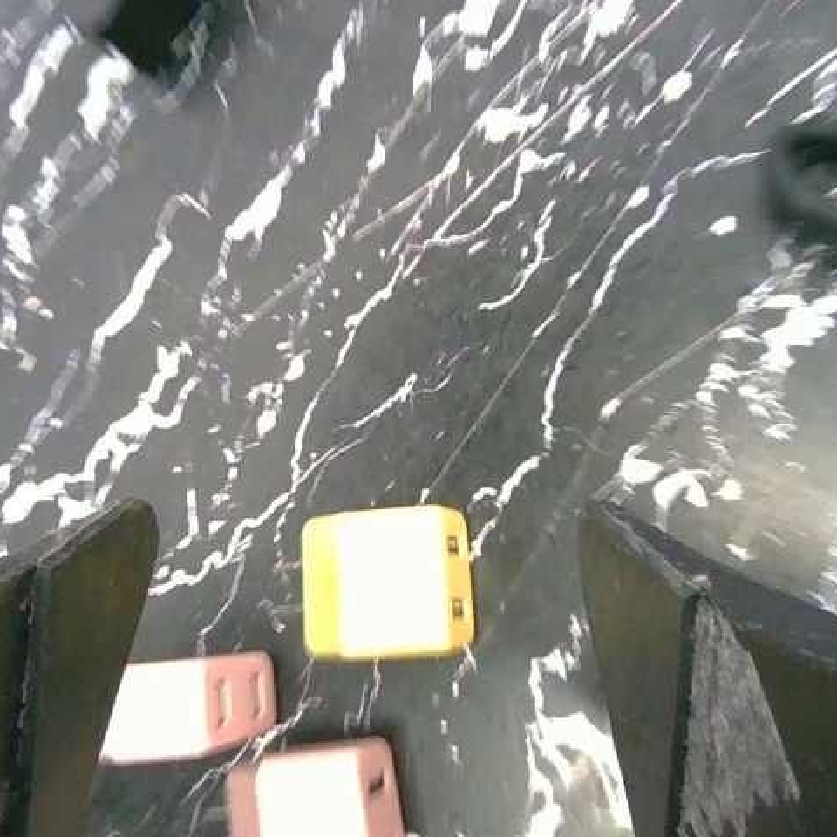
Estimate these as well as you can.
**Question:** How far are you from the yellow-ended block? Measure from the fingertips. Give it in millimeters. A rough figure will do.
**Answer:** 68 mm

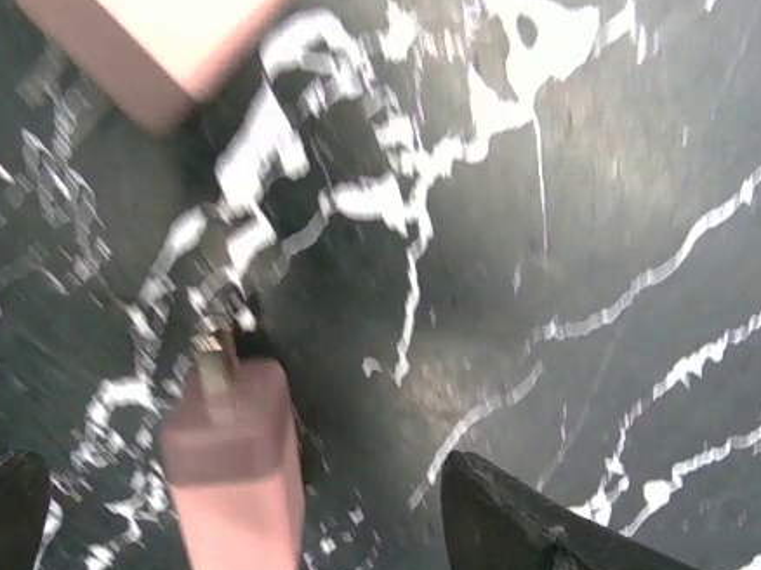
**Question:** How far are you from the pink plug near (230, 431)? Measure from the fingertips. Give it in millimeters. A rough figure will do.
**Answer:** 21 mm

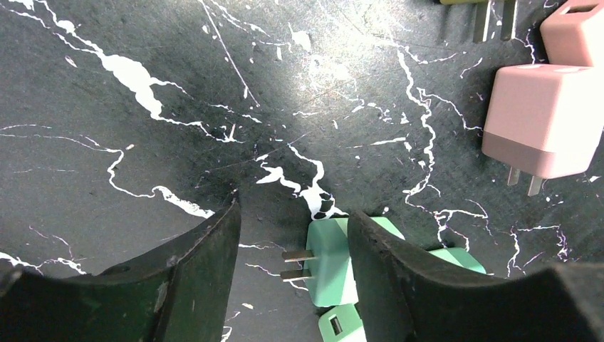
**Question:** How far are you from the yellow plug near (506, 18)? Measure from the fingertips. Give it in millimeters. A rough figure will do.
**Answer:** 125 mm

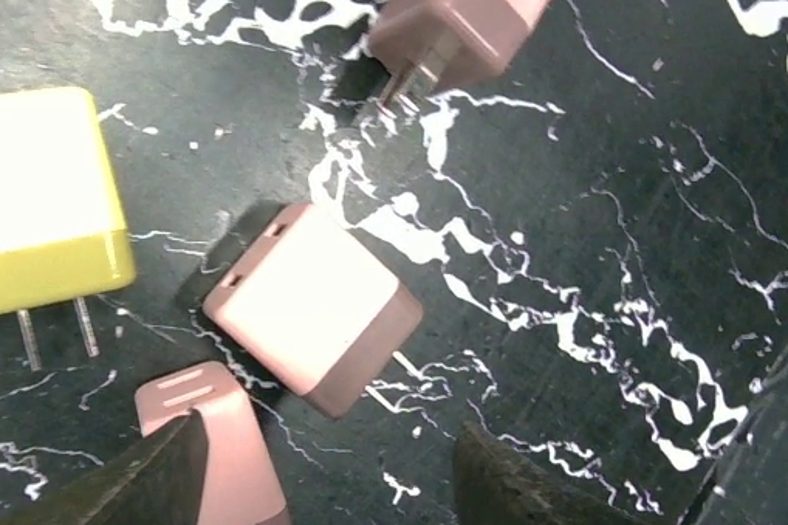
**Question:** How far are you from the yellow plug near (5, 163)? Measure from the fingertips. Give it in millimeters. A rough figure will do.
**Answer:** 88 mm

